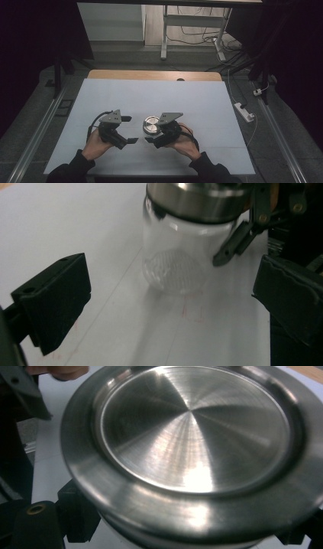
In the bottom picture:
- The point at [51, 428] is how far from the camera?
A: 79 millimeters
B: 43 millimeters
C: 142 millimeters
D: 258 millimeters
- D
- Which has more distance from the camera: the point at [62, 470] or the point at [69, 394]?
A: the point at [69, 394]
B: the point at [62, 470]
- A
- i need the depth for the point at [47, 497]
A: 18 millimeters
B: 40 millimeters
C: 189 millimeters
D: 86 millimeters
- C
